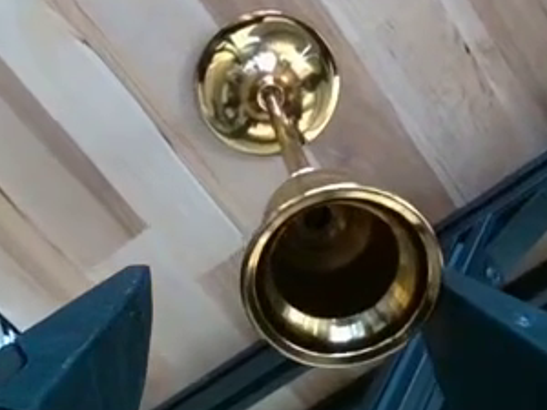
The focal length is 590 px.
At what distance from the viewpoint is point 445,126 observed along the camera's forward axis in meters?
0.294

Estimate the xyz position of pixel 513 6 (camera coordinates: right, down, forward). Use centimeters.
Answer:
(11.0, -9.2, 27.5)

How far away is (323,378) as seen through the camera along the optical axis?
337mm

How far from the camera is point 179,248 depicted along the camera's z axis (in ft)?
1.005

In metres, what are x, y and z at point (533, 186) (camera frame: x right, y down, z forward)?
(0.123, -0.009, 0.287)

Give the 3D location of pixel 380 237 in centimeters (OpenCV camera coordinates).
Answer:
(1.9, 0.6, 10.9)

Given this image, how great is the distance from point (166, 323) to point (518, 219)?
0.186 m

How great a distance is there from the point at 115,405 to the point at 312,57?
0.215 metres

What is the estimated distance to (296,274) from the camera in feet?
0.370

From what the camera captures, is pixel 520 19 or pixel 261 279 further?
pixel 520 19

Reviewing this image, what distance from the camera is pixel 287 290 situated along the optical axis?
109 mm

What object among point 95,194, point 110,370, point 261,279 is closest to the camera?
point 110,370

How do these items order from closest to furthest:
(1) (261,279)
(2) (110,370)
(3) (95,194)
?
(2) (110,370)
(1) (261,279)
(3) (95,194)

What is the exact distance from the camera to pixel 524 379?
7.7cm

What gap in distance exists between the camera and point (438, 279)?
0.329 feet

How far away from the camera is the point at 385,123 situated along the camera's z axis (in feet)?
0.953

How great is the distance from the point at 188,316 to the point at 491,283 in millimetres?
154

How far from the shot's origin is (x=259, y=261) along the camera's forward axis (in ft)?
0.336

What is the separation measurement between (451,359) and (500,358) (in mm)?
14

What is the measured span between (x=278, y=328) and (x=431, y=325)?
0.026 m

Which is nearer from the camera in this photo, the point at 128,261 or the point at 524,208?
the point at 524,208

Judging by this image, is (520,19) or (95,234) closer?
(520,19)

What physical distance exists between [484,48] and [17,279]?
0.261 m
